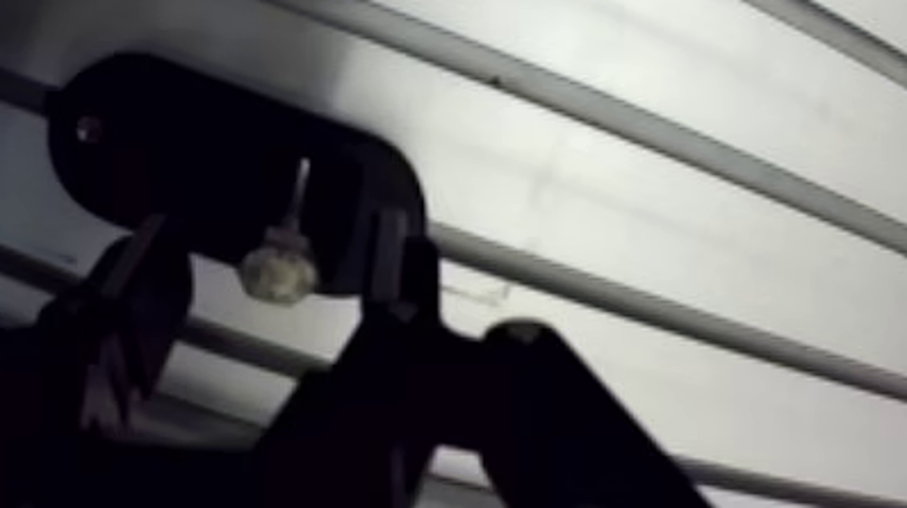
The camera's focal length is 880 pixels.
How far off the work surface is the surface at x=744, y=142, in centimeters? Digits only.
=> 0.0
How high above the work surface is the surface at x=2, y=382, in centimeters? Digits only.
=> 12.3
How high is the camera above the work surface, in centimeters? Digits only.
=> 22.8
